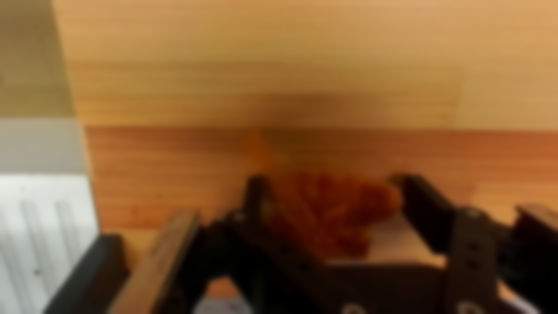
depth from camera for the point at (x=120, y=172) Approx. 0.173 m
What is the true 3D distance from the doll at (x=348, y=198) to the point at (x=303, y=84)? Approx. 0.060 m
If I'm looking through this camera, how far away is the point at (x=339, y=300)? Approx. 0.072 m
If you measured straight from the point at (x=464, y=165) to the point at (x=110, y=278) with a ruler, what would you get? Approx. 0.205 m
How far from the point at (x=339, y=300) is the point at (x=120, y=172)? Approx. 0.144 m
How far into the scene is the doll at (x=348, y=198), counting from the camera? Approx. 0.155 m
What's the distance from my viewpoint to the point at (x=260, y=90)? Approx. 0.158 m
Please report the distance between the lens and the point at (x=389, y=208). Approx. 0.153 m
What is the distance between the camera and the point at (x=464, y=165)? Approx. 0.174 m
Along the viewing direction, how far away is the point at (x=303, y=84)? Approx. 0.157 m
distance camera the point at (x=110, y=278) Approx. 0.179 m
